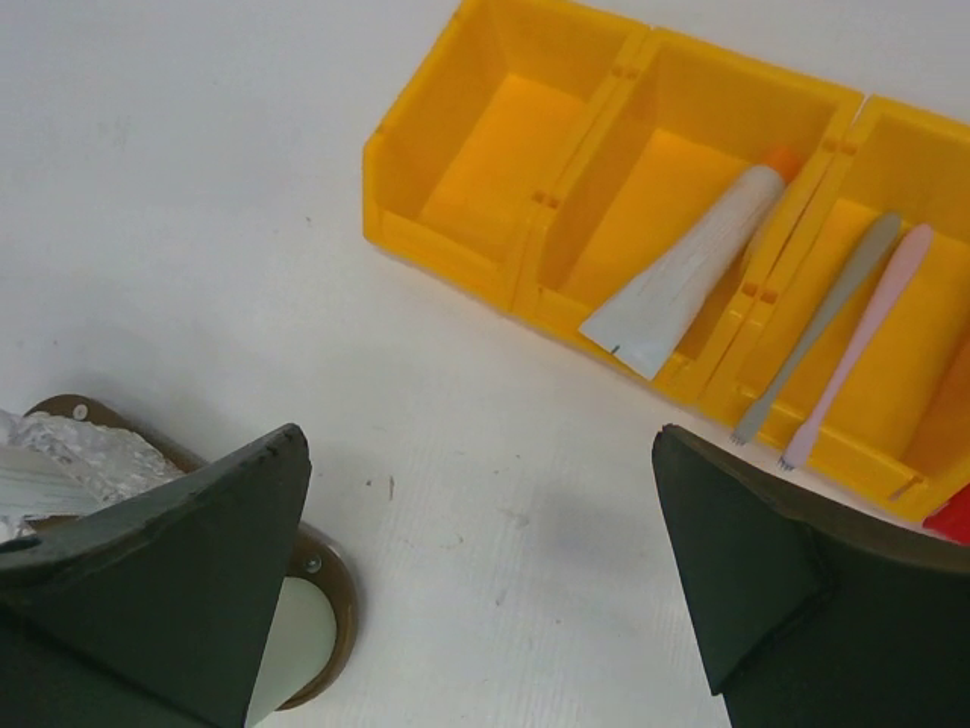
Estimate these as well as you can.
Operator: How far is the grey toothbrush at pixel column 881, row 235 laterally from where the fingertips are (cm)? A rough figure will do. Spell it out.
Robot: twenty-three centimetres right
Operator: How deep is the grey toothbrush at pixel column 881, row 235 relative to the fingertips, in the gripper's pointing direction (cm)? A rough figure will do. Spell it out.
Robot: twenty centimetres
